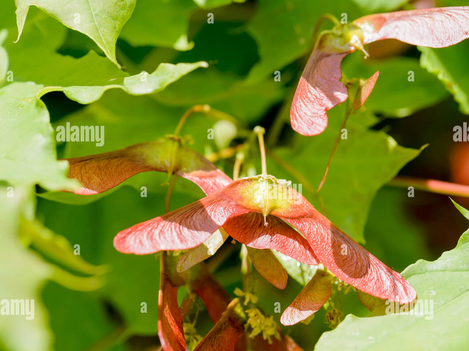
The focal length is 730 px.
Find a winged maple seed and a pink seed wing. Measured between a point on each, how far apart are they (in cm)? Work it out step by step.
Winged maple seed: at (268, 233), depth ≈ 18.0 cm
Pink seed wing: at (434, 25), depth ≈ 19.5 cm
Offset across the image ≈ 7.1 cm
Depth offset = 19.5 − 18.0 = 1.5 cm
Distance = √(offset across the image² + depth offset²) = √(7.1² + 1.5²) = 7.3 cm
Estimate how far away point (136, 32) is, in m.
0.24
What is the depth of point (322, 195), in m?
0.24
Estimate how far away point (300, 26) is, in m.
0.26
